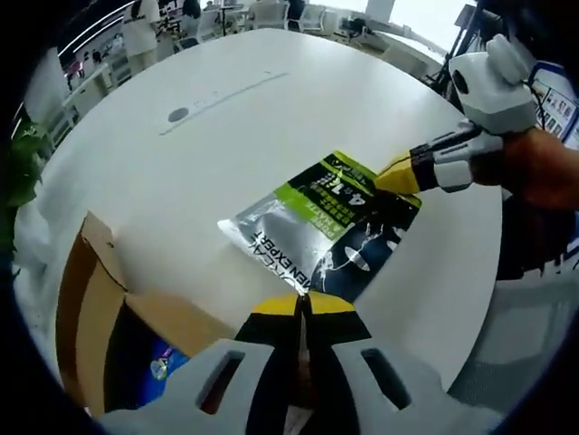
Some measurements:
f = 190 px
Between pixel (393, 181) and pixel (440, 192), which is further from where the shot was taken? pixel (440, 192)
Estimate the camera's range to pixel (170, 340). Report lengths in m. 0.061 m
nearer the camera? pixel (347, 227) or pixel (355, 340) pixel (355, 340)
What's the depth to pixel (434, 162), in m? 0.119 m
depth of pixel (267, 230)
Report lengths in m. 0.152 m
Can you estimate how far pixel (170, 340) is from pixel (267, 230), in m? 0.109 m
